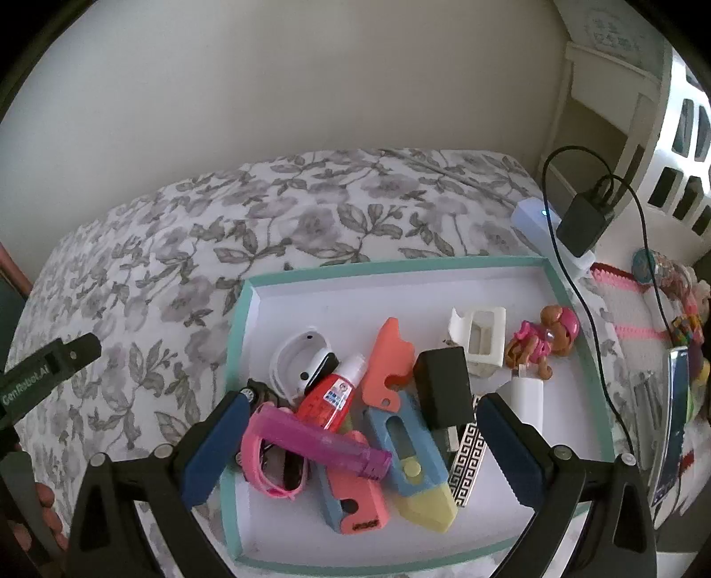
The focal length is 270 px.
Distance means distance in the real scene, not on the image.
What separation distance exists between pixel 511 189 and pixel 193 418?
480 mm

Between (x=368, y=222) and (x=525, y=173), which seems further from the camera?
(x=525, y=173)

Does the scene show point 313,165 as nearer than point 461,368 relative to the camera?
No

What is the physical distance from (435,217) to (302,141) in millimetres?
297

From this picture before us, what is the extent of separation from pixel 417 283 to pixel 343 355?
0.09 m

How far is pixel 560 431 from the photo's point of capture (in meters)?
0.17

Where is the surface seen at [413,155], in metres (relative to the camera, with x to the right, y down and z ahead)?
(0.083, -0.251, 0.379)

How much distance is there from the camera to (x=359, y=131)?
0.40 meters

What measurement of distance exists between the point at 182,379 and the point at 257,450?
0.13 meters

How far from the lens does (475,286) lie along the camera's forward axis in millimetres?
241

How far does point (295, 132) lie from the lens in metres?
0.40

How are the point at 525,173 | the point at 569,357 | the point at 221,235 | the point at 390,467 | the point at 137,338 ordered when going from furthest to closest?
the point at 525,173 → the point at 221,235 → the point at 137,338 → the point at 569,357 → the point at 390,467

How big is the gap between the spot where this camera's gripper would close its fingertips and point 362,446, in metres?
0.04

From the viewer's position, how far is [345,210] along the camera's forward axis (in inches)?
11.92

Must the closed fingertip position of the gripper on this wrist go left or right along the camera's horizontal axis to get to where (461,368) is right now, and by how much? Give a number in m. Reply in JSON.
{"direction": "right", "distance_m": 0.062}

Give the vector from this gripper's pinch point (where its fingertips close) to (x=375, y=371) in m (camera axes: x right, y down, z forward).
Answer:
(0.009, 0.003, 0.055)

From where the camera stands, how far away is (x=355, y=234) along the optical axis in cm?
28.7

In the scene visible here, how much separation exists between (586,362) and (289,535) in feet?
0.90

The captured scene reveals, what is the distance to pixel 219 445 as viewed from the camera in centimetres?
7.7

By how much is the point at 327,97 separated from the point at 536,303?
17.07 inches

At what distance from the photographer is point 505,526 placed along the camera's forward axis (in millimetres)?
134

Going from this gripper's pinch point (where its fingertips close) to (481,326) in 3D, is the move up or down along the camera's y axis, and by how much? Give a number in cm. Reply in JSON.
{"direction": "up", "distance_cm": 2.7}

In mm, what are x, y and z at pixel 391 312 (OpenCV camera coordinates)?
(26, -1, 233)

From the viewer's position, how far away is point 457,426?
0.17 metres

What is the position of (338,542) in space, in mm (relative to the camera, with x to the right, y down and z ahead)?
(-15, 159, 141)

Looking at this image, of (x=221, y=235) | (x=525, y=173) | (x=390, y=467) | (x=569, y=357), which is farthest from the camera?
(x=525, y=173)

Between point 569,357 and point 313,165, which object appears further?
point 313,165
